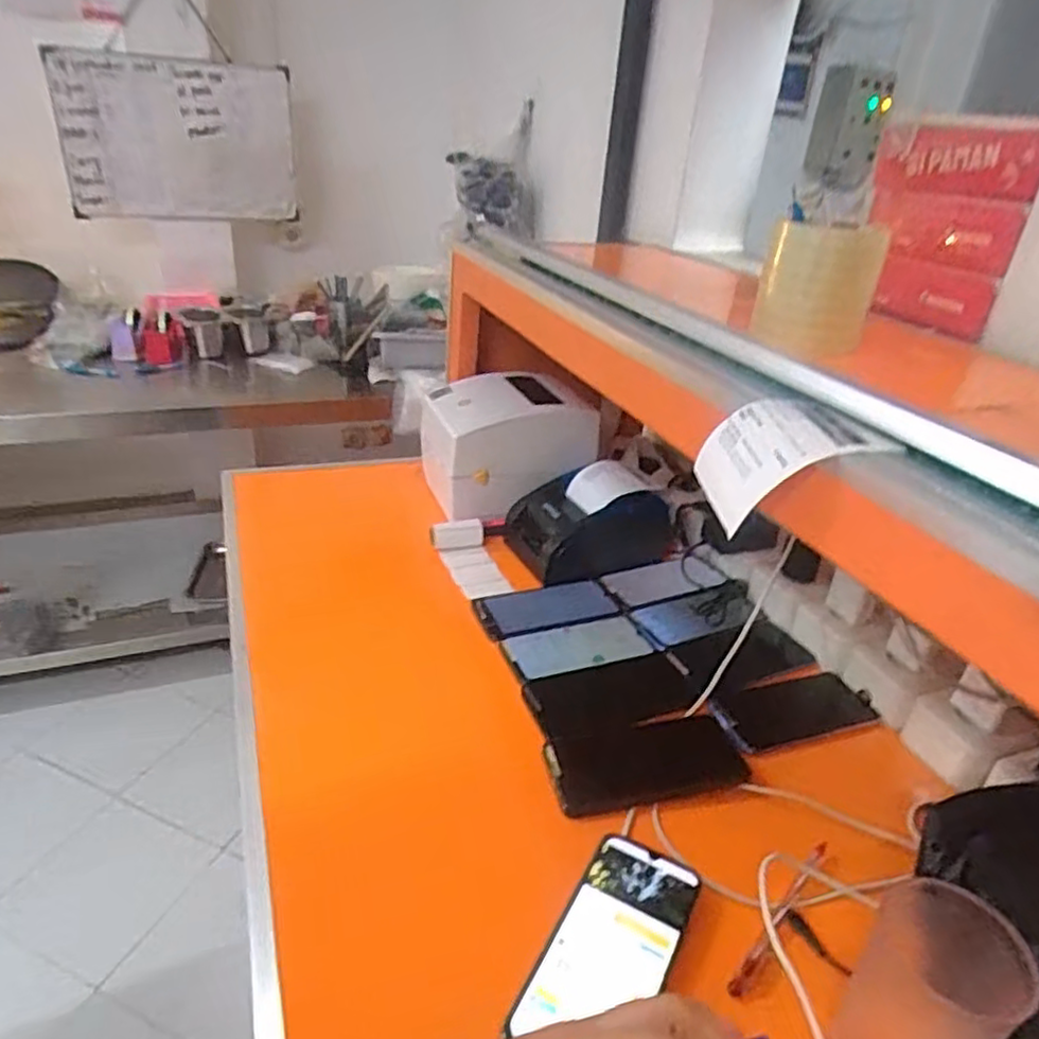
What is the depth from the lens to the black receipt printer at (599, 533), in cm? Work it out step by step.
Edge pixels: (506, 544), (666, 502)
Physical span across the view ≈ 21.4 cm
Span in the image = √((666 - 506)² + (544 - 502)²) = 165 px
Focal length ≈ 700 px
Depth = focal length × physical span / span in the image = 700 × 21.4 / 165 = 90.8 cm
